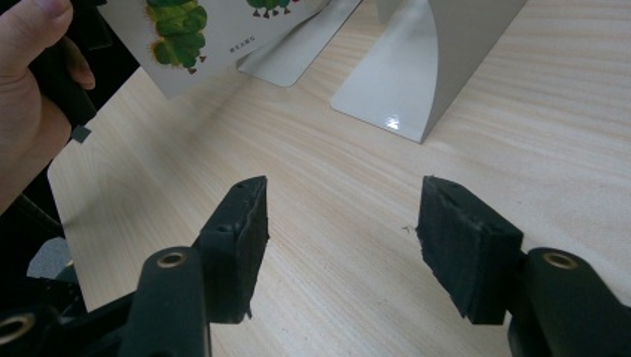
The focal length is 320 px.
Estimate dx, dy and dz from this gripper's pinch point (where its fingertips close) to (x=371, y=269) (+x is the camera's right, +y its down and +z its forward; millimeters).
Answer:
(22, 43, 62)

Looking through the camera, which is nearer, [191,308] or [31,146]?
[191,308]

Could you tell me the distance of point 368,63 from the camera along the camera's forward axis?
250mm

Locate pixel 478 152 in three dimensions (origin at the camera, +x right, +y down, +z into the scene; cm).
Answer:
(9.0, -1.4, 17.8)

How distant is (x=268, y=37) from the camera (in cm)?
30.0

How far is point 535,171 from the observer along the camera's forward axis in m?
0.161

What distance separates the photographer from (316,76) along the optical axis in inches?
10.63

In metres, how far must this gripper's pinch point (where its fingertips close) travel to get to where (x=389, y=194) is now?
0.085

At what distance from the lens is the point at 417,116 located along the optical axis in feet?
0.677

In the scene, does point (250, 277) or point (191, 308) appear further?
point (250, 277)

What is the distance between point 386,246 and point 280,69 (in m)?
0.196

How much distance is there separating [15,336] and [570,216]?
189 mm

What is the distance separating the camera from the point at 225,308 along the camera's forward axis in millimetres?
74

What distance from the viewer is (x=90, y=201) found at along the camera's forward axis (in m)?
0.339

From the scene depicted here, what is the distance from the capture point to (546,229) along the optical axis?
0.482ft

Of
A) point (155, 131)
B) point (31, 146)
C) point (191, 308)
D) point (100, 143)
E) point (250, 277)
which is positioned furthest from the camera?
point (100, 143)

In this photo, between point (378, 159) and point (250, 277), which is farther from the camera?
point (378, 159)

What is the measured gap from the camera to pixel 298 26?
0.317m

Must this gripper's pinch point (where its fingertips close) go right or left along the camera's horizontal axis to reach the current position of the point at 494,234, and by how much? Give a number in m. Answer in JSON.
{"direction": "right", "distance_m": 0.029}

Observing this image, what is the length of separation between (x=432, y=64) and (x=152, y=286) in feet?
0.717

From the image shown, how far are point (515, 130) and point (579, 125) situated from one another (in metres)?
0.028

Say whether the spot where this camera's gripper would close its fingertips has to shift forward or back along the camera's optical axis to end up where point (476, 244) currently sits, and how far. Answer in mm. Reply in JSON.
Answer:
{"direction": "back", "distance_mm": 42}

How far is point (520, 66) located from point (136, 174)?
1.100 feet

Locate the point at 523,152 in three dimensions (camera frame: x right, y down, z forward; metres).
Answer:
(0.108, -0.013, 0.167)

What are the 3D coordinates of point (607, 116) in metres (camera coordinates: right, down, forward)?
(0.144, -0.030, 0.158)

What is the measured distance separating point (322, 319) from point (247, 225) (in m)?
0.117

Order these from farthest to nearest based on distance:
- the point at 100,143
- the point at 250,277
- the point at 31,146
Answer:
the point at 100,143
the point at 31,146
the point at 250,277
